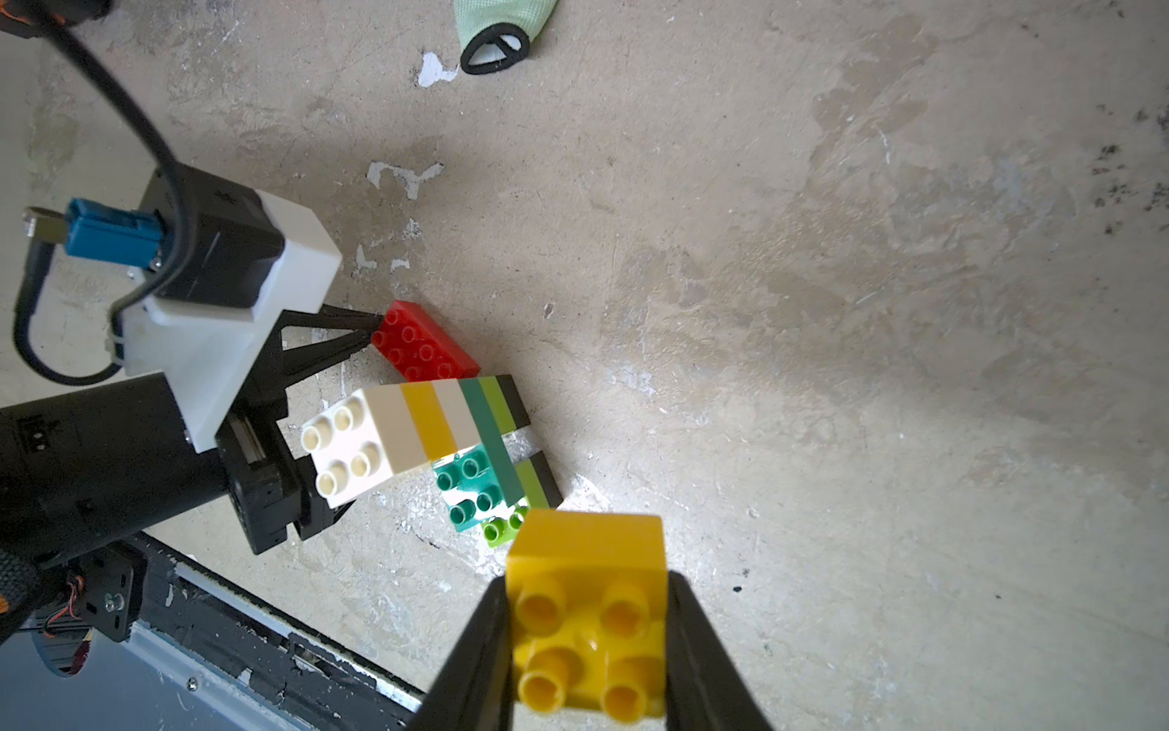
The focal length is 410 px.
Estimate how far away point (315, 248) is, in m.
0.148
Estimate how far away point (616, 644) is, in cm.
7.9
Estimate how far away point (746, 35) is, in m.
0.216
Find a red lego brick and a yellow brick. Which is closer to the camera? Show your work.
Red lego brick: pixel (411, 341), depth ≈ 24.9 cm
Yellow brick: pixel (586, 561), depth ≈ 7.9 cm
Depths: 7.9 < 24.9
Closer to the camera: yellow brick
